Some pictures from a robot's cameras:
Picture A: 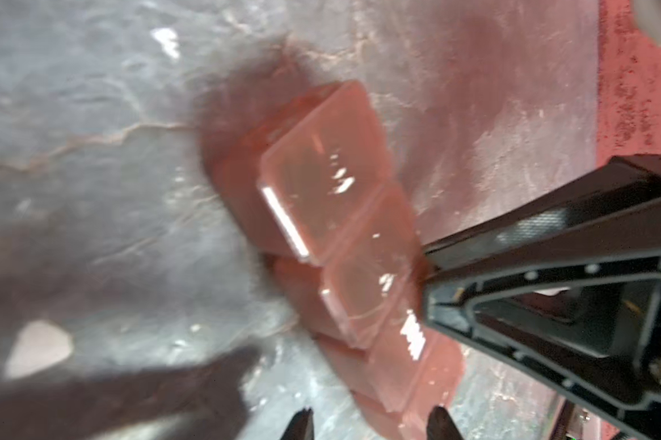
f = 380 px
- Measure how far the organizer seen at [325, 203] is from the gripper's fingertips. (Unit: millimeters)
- 54 mm
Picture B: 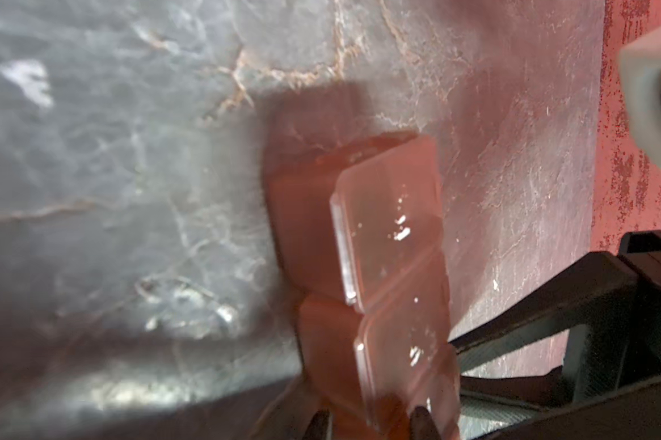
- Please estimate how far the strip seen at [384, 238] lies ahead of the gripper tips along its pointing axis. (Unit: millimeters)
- 12 mm
